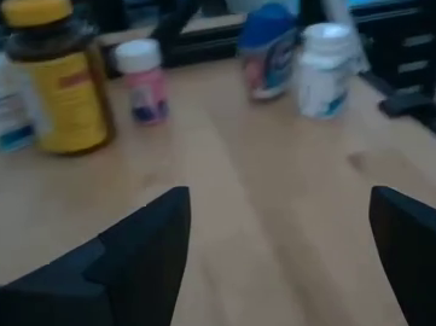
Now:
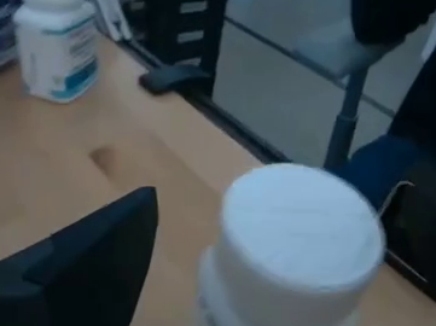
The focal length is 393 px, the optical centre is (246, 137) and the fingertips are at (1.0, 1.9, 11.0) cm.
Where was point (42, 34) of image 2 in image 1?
[318, 72]
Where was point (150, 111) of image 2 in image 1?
[389, 130]
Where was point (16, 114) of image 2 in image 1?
[294, 127]
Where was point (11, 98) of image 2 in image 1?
[289, 116]
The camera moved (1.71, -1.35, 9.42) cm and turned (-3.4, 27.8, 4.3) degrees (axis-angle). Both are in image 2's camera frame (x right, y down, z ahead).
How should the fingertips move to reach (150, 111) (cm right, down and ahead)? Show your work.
Same point in image 1: (389, 130)
Lens distortion: small
With the camera's turn undone = (389, 130) rotated by (3.4, -27.8, -4.3) degrees = (191, 104)
Disparity in x = 191 − 150 = 41 px
Pixels from centre = 191 − 246 = -55 px
Depth = (focal length × move right − pixels from centre × move ahead) ÷ disparity = (393 × 1.71 − (-55) × 9.42) ÷ 41 = (672.03 − (-518.1)) ÷ 41 = 1190.13 ÷ 41 = 29.0 cm
Right of the camera = (x − centre x) × depth ÷ focal length = (150 − 246) × 29.0 ÷ 393 = -7.1 cm
Down from the camera = (y − centre y) × depth ÷ focal length = (111 − 137) × 29.0 ÷ 393 = -1.9 cm
Offset = (right, down, depth) − fingertips = (-7.1, -1.9, 29.0) − (1.0, 1.9, 11.0) = (-8.1, -3.8, 18.0) cm
Would closing now pinch that exact spot? no
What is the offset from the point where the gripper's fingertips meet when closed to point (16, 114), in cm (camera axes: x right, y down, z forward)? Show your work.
Same point in image 1: (294, 127)
Lens distortion: small
With the camera's turn undone = (294, 127) rotated by (3.4, -27.8, -4.3) degrees = (94, 106)
Disparity in x = 94 − 16 = 78 px
Pixels from centre = 94 − 246 = -152 px
Depth = (focal length × move right − pixels from centre × move ahead) ÷ disparity = (393 × 1.71 − (-152) × 9.42) ÷ 78 = (672.03 − (-1431.84)) ÷ 78 = 2103.87 ÷ 78 = 27.0 cm
Right of the camera ≈ -16.0 cm
Down from the camera ≈ -1.6 cm
Offset = (right, down, depth) − fingertips = (-16.0, -1.6, 27.0) − (1.0, 1.9, 11.0) = (-17.0, -3.5, 16.0) cm
Would closing now pinch that exact spot? no
